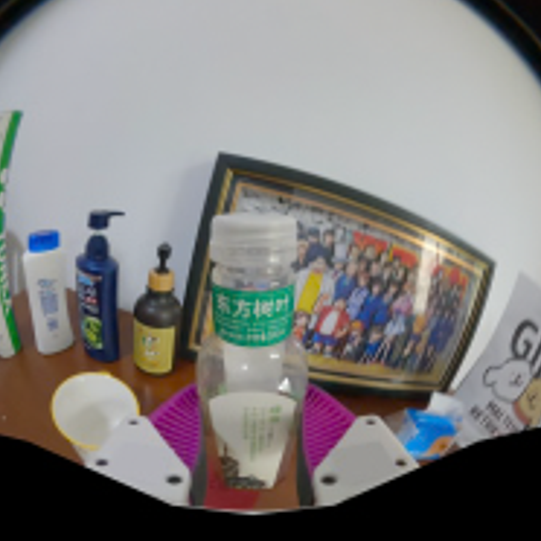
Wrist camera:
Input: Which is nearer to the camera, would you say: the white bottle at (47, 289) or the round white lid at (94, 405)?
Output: the round white lid
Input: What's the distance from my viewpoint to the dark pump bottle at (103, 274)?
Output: roughly 28.2 cm
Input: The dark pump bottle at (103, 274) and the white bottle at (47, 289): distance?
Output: roughly 10.6 cm
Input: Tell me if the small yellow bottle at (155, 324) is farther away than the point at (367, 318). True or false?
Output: false
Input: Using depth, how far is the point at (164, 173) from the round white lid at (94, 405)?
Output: roughly 39.3 cm
